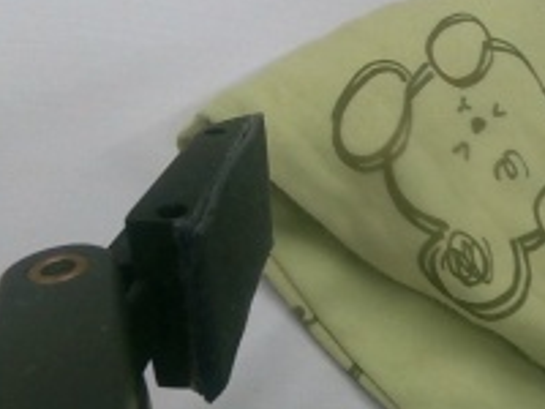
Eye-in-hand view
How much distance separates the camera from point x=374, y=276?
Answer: 6.2 in
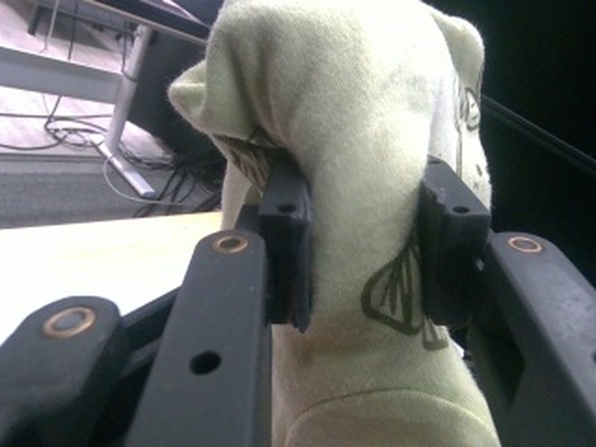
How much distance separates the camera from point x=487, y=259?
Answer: 3.1 in
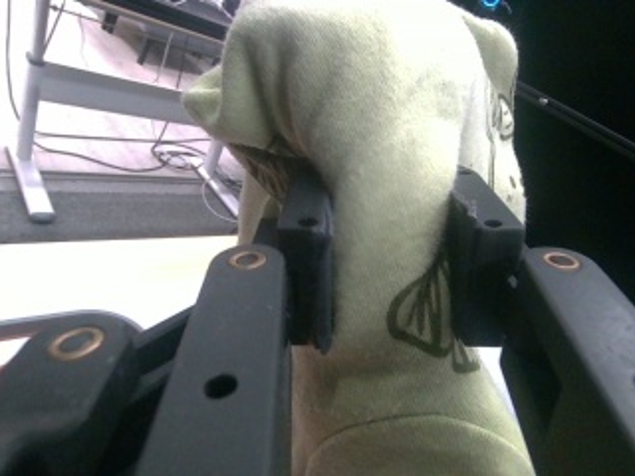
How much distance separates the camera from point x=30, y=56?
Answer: 57.7 in
